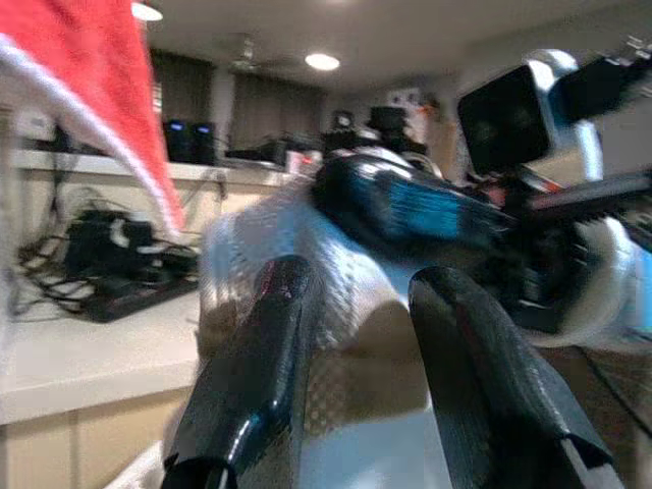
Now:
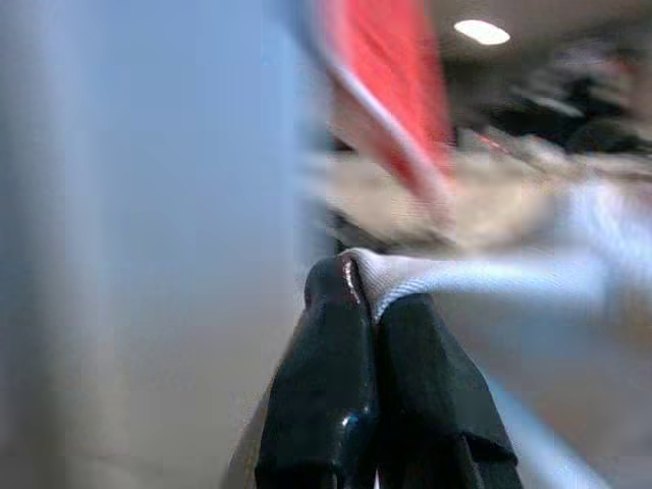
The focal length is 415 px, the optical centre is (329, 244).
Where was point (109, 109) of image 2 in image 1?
out of view
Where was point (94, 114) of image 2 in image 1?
out of view
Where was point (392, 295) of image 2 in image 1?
moved
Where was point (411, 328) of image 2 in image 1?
on the gripper
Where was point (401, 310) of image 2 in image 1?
on the gripper
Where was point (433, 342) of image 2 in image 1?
on the gripper
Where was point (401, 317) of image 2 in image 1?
on the gripper
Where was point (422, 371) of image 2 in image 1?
on the gripper
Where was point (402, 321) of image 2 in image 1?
on the gripper
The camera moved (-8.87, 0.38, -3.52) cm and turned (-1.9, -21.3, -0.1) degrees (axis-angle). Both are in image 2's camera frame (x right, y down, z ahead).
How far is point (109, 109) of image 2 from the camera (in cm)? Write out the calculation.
In image 1: out of view, so can't triangulate
Estimated depth: about 21.9 cm
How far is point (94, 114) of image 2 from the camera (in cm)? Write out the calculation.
In image 1: out of view, so can't triangulate
Estimated depth: about 21.6 cm
